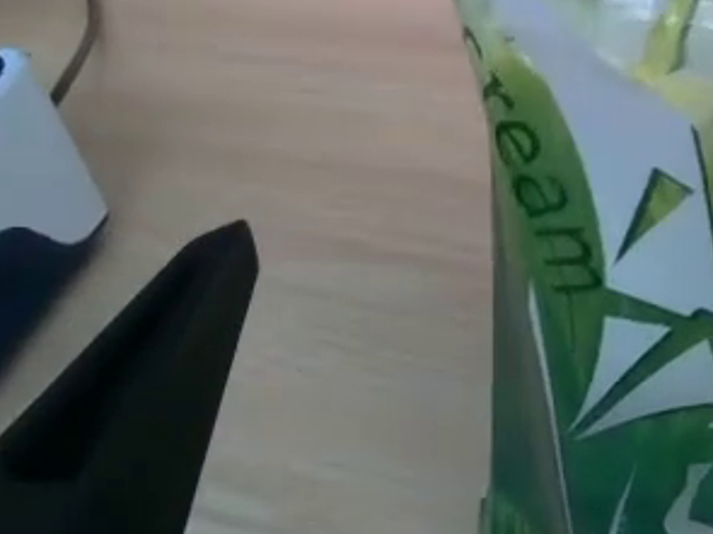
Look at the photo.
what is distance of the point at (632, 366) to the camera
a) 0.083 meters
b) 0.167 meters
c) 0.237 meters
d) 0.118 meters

a) 0.083 meters

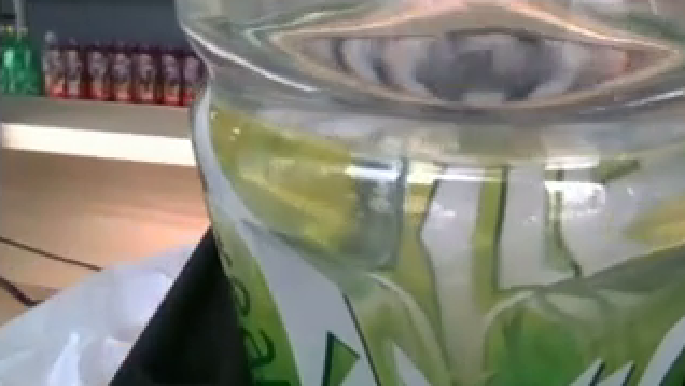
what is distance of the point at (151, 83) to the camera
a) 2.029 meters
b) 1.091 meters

a) 2.029 meters

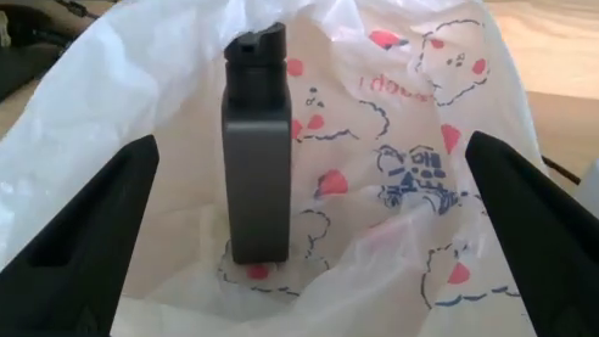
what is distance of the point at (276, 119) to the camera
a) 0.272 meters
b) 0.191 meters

b) 0.191 meters

